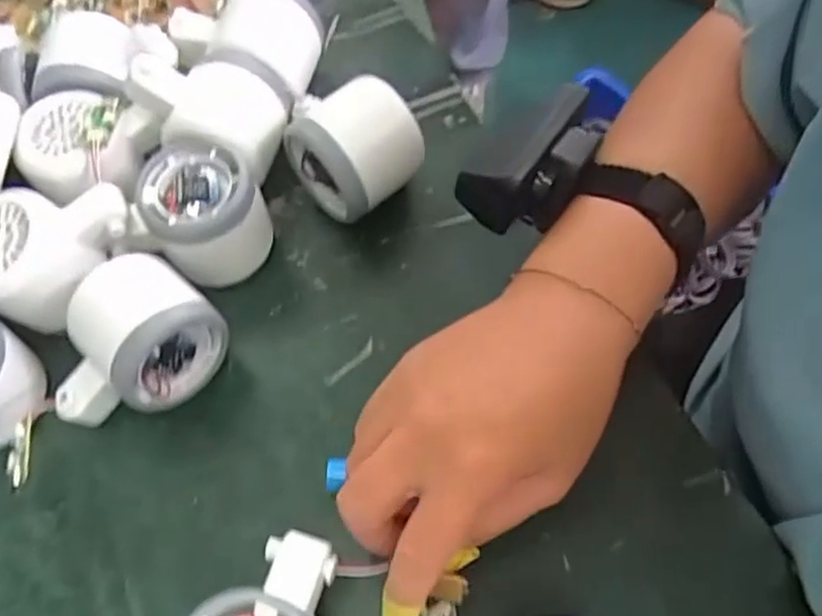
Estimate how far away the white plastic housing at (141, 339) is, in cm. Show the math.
Endpoints: (66, 332), (228, 332)
Physical span ≈ 7.9 cm
Span in the image = 228 − 66 = 162 px
Focal length ≈ 710 px
Distance from the camera = focal length × physical span ÷ span in the image = 710 × 7.9 ÷ 162 = 34.6 cm
